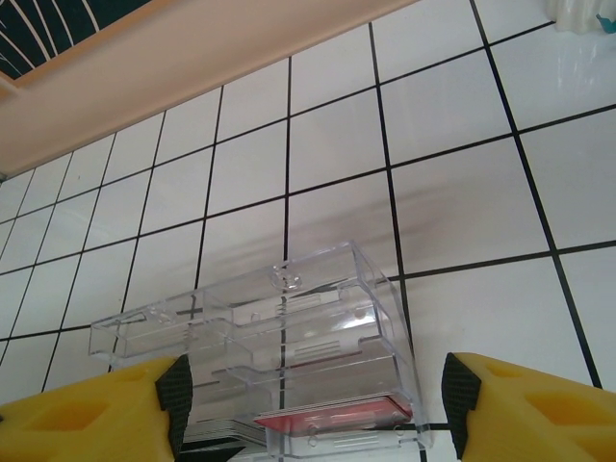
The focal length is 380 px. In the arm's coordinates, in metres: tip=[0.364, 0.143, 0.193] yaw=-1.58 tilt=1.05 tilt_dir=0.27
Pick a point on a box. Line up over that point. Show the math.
Box: at (279, 355)
Spot straight below the gripper: (444, 420)
Error right in the picture ≈ -0.116 m
Error up in the picture ≈ 0.052 m
Picture right, in the arm's axes = (cos(yaw), sin(yaw)) = (cos(-1.58), sin(-1.58)) = (-0.009, -1.000)
Picture up, in the arm's axes = (-sin(yaw), cos(yaw)) = (1.000, -0.009)
Move = error right × picture right + error up × picture up = -0.116 × (-0.009, -1.000) + 0.052 × (1.000, -0.009) = (0.053, 0.116) m
Target = tip + move = (0.364, 0.143) + (0.053, 0.116) = (0.417, 0.259) m
Distance to move = √(0.053² + 0.116²) = 0.128 m
Lined up before the move (within 0.02 m)? 0.128 ≥ 0.02, so no
